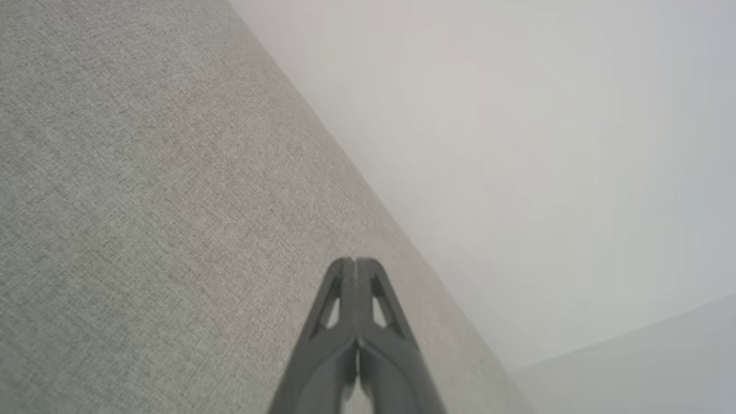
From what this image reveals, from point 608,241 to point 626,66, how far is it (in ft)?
0.898

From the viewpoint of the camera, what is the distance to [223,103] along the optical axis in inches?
11.89

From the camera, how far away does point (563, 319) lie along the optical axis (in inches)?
29.93

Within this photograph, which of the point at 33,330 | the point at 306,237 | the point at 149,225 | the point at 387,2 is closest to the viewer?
the point at 33,330

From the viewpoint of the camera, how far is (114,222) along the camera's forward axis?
18.8cm

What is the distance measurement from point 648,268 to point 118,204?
736 millimetres

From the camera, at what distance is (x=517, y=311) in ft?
2.505

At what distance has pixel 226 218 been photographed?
0.246 m

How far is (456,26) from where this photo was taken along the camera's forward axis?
531mm

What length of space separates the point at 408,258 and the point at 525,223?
0.296 m

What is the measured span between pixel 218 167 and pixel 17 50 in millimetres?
111

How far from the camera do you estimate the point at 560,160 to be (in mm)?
601

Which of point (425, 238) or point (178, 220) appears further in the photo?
point (425, 238)

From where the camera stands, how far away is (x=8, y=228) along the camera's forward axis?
0.152m

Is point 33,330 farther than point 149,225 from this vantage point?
No

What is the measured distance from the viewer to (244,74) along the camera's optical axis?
0.351 meters

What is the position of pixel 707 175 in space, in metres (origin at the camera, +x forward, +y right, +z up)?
(0.566, 0.449, 0.042)

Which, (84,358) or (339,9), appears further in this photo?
(339,9)

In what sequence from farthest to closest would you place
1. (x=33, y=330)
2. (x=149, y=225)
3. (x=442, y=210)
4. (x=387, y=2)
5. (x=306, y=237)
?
(x=442, y=210) > (x=387, y=2) > (x=306, y=237) > (x=149, y=225) > (x=33, y=330)

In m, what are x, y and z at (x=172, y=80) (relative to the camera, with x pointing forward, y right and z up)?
(0.267, -0.122, 0.079)

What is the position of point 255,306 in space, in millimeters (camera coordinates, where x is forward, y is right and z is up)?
(233, -61, -53)

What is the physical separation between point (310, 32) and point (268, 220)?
0.363m

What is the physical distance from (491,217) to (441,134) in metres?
0.157
